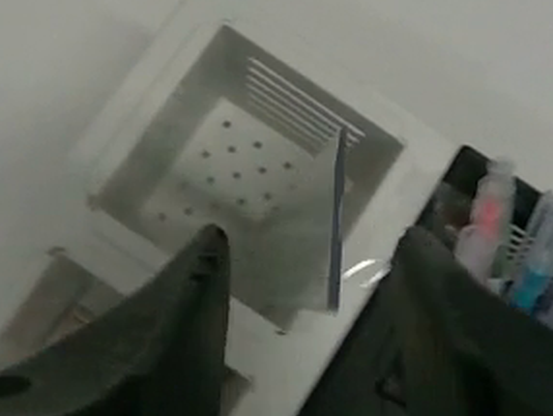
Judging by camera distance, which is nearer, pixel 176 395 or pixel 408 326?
pixel 176 395

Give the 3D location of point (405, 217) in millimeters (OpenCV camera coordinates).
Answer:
(43, 3, 252)

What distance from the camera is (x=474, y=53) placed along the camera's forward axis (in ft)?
1.293

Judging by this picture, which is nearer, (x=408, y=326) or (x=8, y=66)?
(x=408, y=326)

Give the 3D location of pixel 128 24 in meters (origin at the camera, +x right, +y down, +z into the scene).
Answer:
(-0.075, -0.093, 0.383)

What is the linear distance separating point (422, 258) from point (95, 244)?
0.144 meters

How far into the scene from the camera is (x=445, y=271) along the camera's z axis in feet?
0.382

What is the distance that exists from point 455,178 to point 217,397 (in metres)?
0.148

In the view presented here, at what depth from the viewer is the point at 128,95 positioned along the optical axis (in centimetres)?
25.0

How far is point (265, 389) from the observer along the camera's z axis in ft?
0.798

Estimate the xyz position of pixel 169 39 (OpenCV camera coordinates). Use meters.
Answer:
(-0.036, -0.056, 0.253)

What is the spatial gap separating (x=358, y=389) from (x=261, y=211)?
12.5 centimetres

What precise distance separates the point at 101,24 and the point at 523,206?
0.233 metres

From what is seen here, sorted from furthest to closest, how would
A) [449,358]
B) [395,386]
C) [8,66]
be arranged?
1. [8,66]
2. [395,386]
3. [449,358]

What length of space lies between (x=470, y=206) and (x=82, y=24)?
0.744 ft

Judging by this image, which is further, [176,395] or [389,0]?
[389,0]

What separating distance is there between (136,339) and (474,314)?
0.042 meters

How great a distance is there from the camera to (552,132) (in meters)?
0.392

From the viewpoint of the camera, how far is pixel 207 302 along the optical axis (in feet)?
0.380

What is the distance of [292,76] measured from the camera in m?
0.261

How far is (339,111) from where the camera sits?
0.264m

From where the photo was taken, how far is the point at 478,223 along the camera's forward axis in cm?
23.8

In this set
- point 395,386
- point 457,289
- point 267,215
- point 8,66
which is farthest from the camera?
point 8,66
